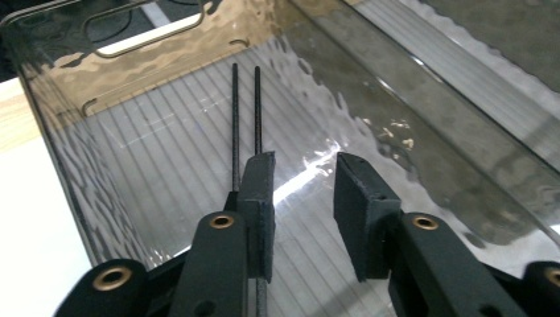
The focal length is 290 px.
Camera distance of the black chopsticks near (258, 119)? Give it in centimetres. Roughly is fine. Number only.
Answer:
23
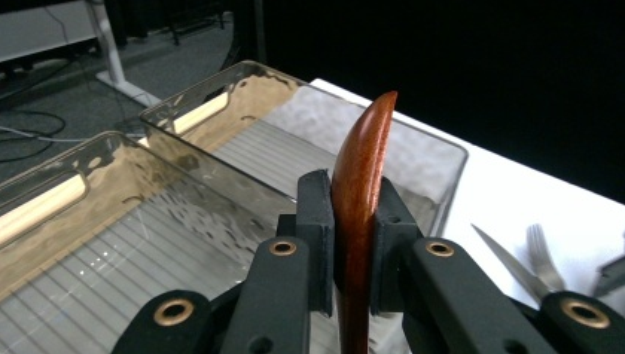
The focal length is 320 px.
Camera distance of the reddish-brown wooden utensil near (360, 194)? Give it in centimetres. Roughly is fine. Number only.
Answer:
8
